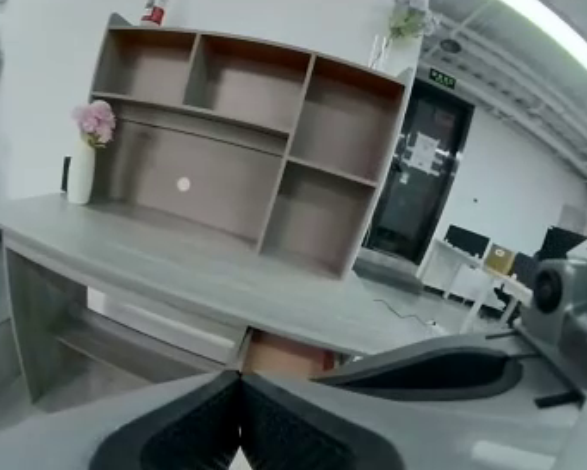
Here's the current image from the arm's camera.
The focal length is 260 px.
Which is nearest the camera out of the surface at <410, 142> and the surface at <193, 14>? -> surface at <193, 14>
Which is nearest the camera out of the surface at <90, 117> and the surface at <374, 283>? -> surface at <90, 117>
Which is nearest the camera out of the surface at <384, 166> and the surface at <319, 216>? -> surface at <384, 166>
